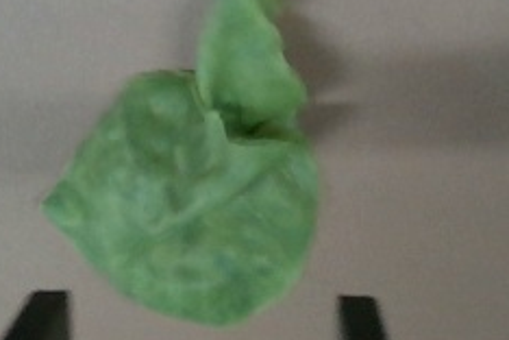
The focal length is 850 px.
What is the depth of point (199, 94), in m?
0.281
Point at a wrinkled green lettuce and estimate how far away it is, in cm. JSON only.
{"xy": [188, 197], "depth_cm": 29.3}
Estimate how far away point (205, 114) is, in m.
0.278
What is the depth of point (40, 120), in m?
0.300
